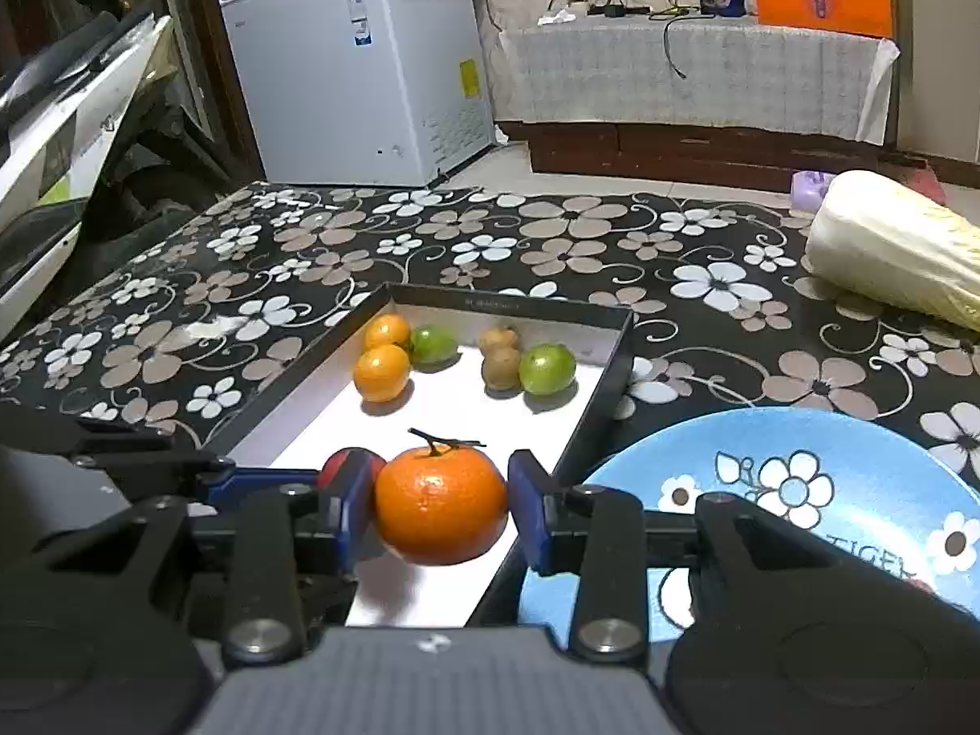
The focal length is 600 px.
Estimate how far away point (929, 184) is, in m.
1.379
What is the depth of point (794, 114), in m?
1.404
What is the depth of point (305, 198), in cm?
75.2
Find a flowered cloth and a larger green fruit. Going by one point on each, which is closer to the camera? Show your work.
Flowered cloth: pixel (179, 337), depth ≈ 50.0 cm
Larger green fruit: pixel (549, 366), depth ≈ 32.6 cm
Depths: 32.6 < 50.0
Closer: larger green fruit
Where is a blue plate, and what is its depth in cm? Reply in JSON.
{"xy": [843, 478], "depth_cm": 22.3}
